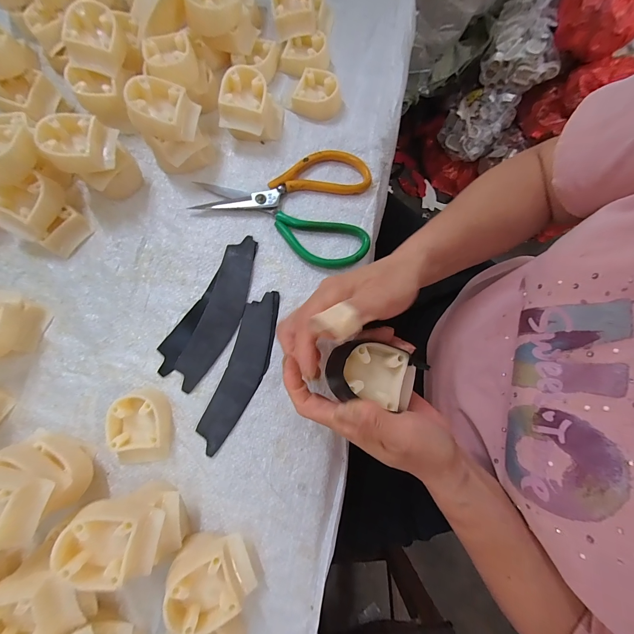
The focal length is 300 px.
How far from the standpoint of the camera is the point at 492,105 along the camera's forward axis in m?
0.908

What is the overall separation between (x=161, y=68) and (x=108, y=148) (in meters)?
0.095

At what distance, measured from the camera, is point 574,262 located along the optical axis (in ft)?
0.663

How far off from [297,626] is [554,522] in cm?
21.7

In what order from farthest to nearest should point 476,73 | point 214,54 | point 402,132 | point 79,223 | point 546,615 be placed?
point 402,132 > point 476,73 > point 214,54 > point 79,223 > point 546,615

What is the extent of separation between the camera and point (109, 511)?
0.211 m

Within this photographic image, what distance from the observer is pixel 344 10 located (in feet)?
1.241

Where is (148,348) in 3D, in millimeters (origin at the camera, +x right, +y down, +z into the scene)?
(-164, 30, 289)

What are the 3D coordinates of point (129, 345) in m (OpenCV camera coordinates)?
(-0.182, 0.028, 0.290)

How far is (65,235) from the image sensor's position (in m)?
0.301

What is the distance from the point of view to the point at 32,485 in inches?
8.28

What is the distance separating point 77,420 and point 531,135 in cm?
127.1

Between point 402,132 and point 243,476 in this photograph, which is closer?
point 243,476

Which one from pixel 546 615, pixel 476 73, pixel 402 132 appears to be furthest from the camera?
pixel 402 132

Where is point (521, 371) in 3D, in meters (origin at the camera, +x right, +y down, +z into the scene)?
(0.150, 0.040, 0.219)

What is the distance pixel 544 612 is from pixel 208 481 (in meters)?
0.265

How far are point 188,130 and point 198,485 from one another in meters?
0.333

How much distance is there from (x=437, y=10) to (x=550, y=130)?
1.499 feet

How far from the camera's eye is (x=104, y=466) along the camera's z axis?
267 mm

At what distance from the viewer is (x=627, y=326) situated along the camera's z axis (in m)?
0.174

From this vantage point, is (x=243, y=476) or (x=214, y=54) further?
(x=214, y=54)

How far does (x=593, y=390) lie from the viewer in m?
0.180

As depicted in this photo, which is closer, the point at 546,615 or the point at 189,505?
the point at 546,615
